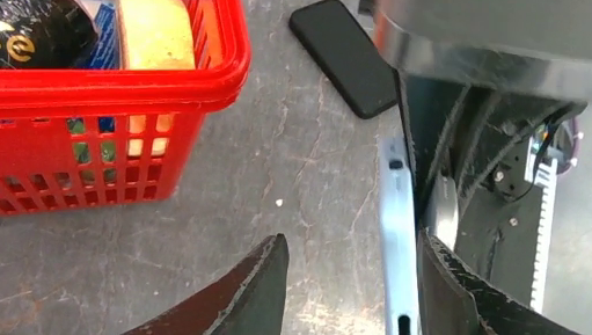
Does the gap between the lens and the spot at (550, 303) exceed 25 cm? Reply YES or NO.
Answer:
YES
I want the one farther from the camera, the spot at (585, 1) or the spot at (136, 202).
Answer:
the spot at (136, 202)
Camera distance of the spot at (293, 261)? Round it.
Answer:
47 cm
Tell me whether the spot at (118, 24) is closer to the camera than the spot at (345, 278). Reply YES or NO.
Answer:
YES
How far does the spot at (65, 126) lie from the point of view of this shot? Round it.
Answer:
29 cm
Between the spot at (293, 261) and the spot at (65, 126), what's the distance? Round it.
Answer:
25 cm
